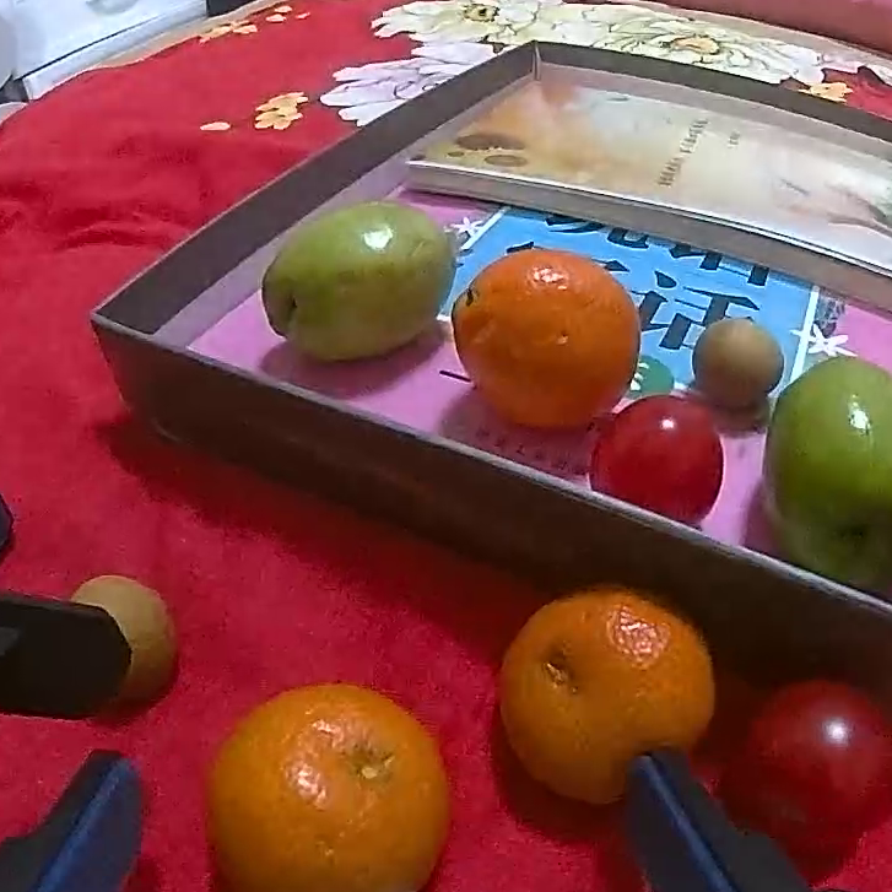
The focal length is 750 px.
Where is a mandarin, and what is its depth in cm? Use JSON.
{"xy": [328, 806], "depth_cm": 10.8}
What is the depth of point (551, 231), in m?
0.237
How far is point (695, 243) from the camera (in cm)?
22.4
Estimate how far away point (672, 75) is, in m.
0.299
